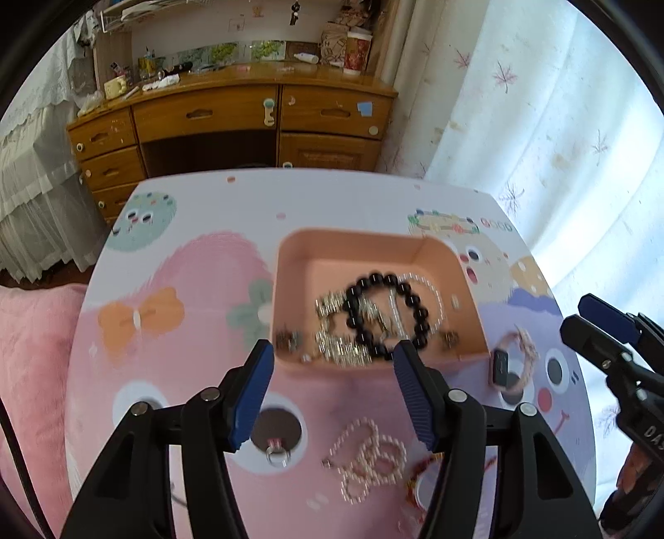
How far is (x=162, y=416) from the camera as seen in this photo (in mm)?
60

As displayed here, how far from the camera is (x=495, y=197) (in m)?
0.430

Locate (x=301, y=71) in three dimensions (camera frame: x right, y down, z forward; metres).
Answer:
(-0.096, -0.690, 0.625)

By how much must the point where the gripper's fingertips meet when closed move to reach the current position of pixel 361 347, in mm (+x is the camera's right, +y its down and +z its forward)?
(25, 19, 71)

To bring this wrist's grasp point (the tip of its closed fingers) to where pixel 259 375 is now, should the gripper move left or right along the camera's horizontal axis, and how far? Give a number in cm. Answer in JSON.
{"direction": "left", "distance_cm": 2.7}

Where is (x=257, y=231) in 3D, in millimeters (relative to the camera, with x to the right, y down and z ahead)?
(-84, -57, 281)

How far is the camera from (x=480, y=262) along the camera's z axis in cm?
31.0

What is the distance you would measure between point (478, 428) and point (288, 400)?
16.0cm

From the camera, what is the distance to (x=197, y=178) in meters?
0.325

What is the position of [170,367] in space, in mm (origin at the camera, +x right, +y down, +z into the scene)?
(-139, 75, 182)

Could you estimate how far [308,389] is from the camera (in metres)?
0.194

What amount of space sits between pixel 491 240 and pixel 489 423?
36.7cm

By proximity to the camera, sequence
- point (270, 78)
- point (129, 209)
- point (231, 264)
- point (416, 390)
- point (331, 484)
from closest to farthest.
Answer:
point (416, 390)
point (331, 484)
point (231, 264)
point (129, 209)
point (270, 78)

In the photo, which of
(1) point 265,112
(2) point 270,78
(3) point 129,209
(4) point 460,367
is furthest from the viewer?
(1) point 265,112

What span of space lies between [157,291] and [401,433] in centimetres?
26.7

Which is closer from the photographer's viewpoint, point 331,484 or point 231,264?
point 331,484

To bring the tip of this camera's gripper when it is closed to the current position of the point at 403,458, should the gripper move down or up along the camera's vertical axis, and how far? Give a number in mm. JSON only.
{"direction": "down", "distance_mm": 111}

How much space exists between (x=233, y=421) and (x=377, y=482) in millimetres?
163

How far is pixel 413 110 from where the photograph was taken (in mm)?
553

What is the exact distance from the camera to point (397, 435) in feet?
0.588

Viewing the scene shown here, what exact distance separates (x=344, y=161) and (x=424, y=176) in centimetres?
35.2

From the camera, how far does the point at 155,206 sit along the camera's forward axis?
28.5cm

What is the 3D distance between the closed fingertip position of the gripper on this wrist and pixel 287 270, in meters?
0.112

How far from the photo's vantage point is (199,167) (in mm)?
972

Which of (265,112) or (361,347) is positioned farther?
(265,112)

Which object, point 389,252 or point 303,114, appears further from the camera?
point 303,114
